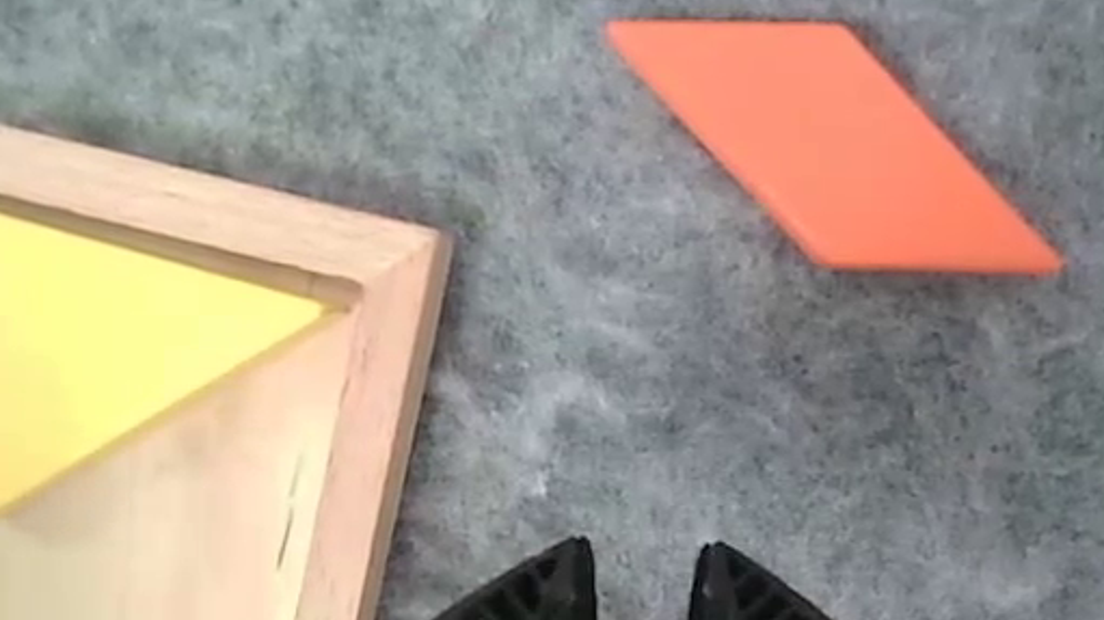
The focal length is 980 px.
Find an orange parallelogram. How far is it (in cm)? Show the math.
Pixel: (832, 143)
Edges: (765, 211), (900, 83)
Size in pixels = √((900 - 765)² + (211 - 83)²) = 186 px
Physical size ≈ 2.6 cm
Depth = focal length × physical size / size in pixels = 980 × 2.6 / 186 = 13.7 cm
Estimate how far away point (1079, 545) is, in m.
0.153
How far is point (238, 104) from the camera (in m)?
0.156
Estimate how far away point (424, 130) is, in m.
0.155
